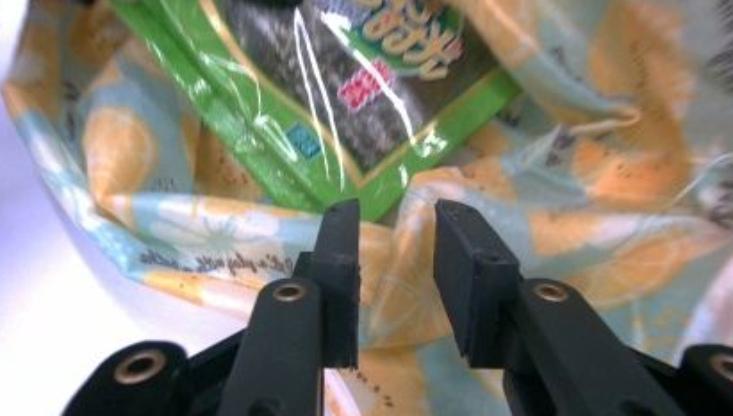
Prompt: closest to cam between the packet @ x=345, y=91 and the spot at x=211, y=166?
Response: It's the packet @ x=345, y=91.

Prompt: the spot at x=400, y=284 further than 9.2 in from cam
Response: No.

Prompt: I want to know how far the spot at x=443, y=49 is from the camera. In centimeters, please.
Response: Looks like 13.9 cm.

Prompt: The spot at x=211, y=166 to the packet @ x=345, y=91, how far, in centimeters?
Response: It's about 7.0 cm.

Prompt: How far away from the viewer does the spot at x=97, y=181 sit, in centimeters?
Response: Approximately 11.7 cm.

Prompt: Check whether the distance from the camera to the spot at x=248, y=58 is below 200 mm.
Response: Yes.

